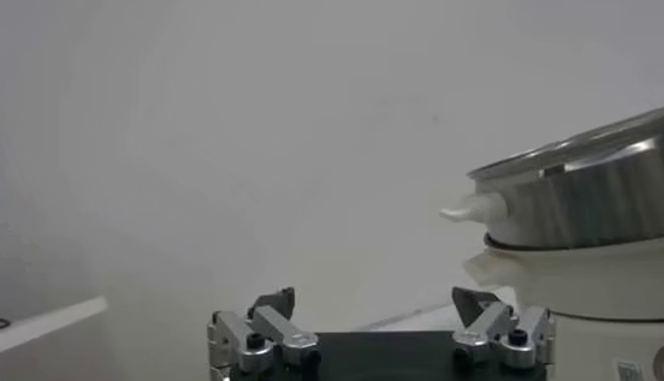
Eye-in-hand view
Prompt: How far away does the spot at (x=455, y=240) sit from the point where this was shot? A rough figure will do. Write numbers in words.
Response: Sixty-nine centimetres

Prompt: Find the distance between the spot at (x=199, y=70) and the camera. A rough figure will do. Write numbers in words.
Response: Sixty-nine centimetres

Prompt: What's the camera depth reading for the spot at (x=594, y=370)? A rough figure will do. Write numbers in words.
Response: Twenty-seven centimetres

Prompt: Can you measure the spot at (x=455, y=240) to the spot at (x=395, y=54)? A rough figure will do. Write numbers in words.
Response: Thirty-four centimetres

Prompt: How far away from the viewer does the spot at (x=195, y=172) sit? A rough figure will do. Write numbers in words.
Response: Seventy centimetres

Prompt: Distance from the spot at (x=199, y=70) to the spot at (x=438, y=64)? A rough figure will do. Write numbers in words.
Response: Forty-one centimetres

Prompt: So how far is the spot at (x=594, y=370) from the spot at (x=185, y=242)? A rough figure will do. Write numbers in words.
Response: Sixty-two centimetres

